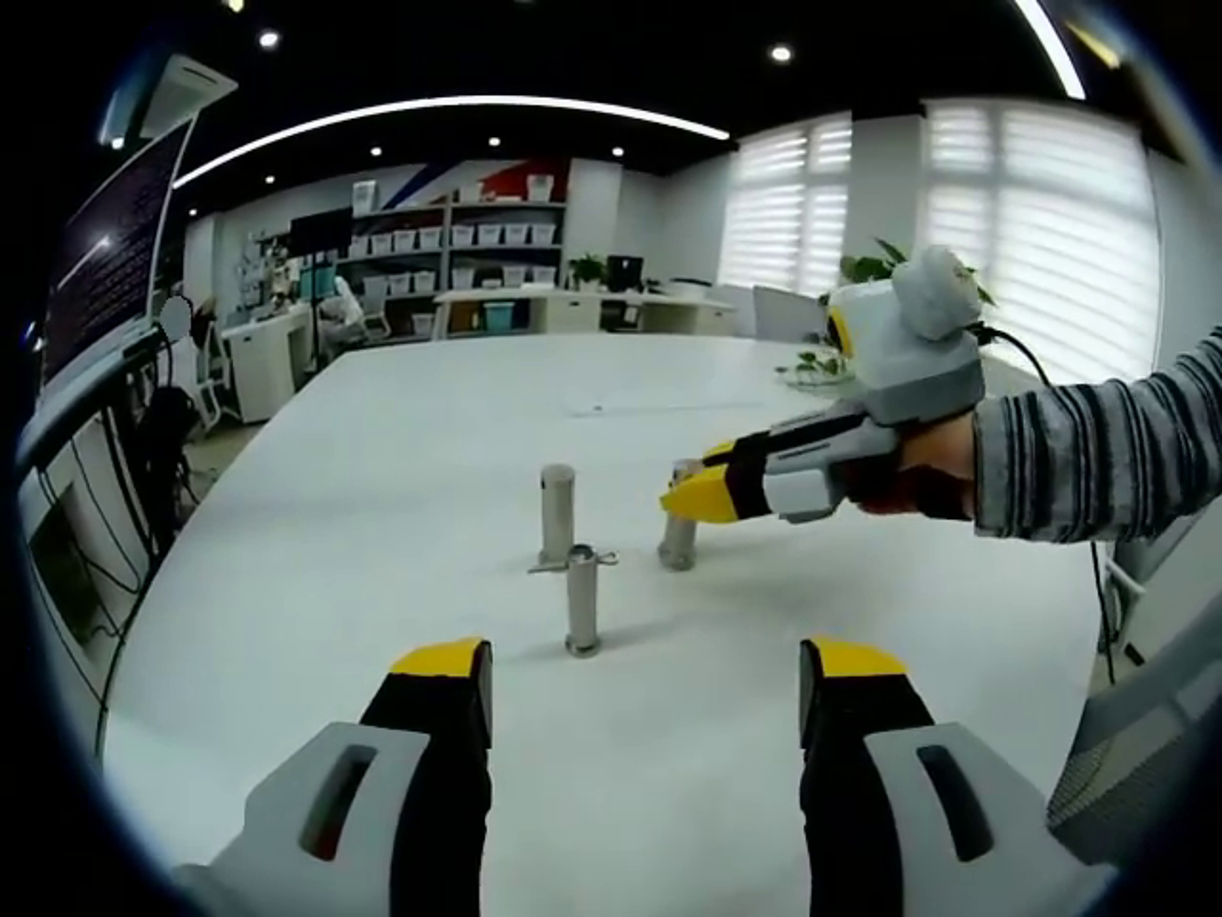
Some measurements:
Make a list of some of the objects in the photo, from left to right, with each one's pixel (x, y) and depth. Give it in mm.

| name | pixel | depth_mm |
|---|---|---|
| white storage bin | [403, 239] | 3850 |
| white storage bin | [463, 235] | 4115 |
| white storage bin | [489, 234] | 4228 |
| white storage bin | [539, 186] | 4219 |
| white storage bin | [541, 234] | 4464 |
| white office desk | [552, 310] | 2744 |
| white window blind | [785, 213] | 3022 |

